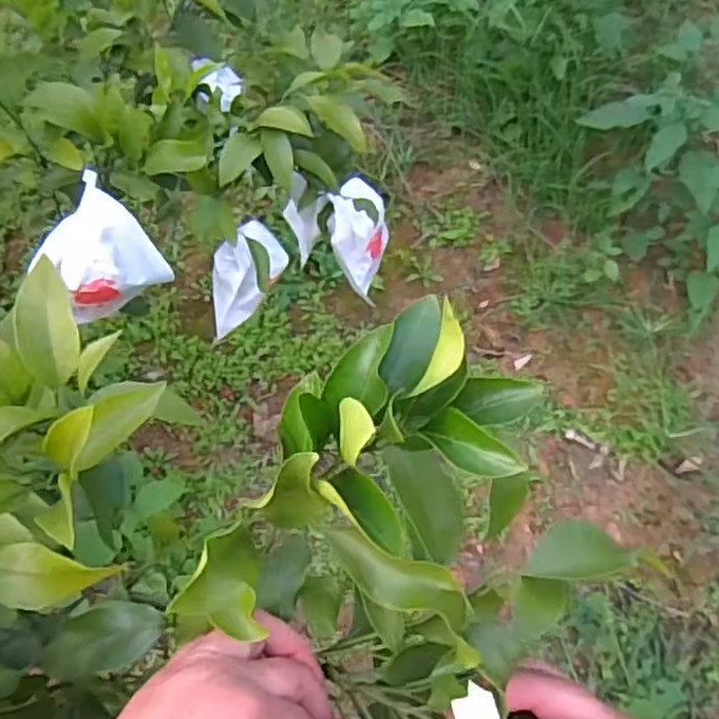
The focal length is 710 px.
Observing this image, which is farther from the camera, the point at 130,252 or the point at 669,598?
the point at 669,598

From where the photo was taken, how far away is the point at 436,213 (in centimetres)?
173.0

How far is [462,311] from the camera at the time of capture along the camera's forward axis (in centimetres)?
165.6

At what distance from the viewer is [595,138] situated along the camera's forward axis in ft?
5.169

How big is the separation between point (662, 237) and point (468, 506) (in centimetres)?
71.2

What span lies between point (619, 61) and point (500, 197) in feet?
1.239

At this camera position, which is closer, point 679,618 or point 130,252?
point 130,252

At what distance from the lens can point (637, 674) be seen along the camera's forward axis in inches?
48.14

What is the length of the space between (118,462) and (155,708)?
104.1 cm

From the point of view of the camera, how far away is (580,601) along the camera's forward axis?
1.298m

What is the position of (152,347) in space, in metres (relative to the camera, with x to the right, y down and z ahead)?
(-0.452, -0.026, 1.523)

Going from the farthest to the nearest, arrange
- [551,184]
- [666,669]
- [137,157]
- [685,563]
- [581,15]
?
[551,184], [581,15], [685,563], [666,669], [137,157]

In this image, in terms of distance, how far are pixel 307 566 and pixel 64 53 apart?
60.8 centimetres

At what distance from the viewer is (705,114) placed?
49.63 inches

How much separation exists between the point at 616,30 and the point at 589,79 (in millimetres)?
110

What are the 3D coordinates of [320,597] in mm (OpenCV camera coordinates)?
(-21, 126, 380)

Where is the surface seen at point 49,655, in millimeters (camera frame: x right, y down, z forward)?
(-177, 168, 397)

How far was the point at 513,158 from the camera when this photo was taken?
174.7 cm

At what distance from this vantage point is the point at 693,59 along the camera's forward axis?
1319 mm

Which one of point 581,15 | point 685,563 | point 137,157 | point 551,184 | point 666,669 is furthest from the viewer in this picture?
point 551,184

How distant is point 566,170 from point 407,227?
0.383m

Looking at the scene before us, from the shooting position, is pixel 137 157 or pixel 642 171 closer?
pixel 137 157

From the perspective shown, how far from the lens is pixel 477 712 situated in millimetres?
286
